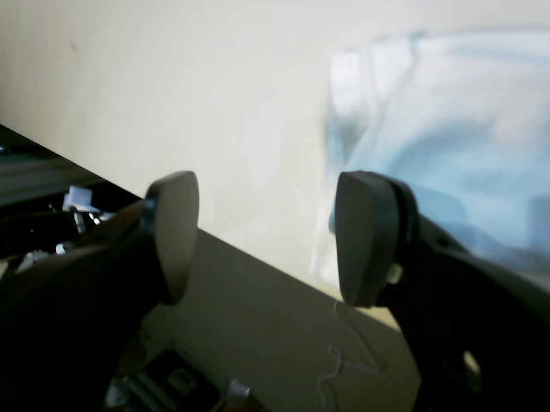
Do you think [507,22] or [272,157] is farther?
[272,157]

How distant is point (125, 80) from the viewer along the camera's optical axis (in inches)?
10.94

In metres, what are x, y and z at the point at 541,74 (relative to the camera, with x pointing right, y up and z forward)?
(0.101, 0.050, 0.116)

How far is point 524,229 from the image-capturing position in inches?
5.32

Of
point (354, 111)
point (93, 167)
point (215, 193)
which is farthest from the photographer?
point (93, 167)

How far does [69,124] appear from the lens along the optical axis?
37.2cm

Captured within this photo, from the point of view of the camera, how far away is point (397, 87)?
14.8 cm

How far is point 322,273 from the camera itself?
0.21m

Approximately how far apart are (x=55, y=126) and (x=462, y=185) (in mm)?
456

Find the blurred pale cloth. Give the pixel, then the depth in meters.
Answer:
(484, 143), 0.134 meters

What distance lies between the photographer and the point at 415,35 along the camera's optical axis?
5.37 inches

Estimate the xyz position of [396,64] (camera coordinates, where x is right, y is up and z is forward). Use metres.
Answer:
(0.057, 0.066, 0.145)

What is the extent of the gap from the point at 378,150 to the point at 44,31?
0.39 m

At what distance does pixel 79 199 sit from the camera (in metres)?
0.49

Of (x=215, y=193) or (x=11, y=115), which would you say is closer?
(x=215, y=193)

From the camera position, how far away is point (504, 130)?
129mm

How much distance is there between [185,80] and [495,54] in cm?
19.2
